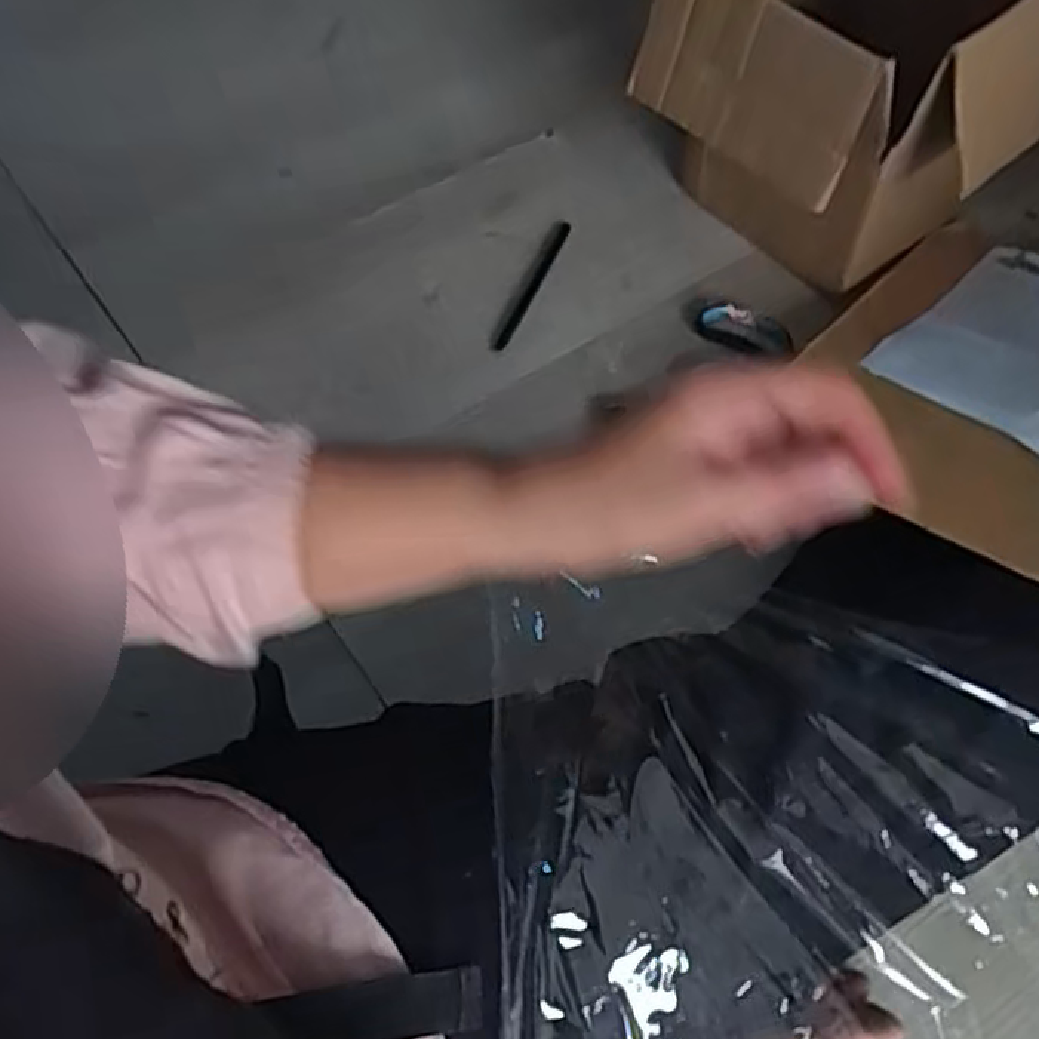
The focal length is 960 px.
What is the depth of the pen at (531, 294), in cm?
73.5
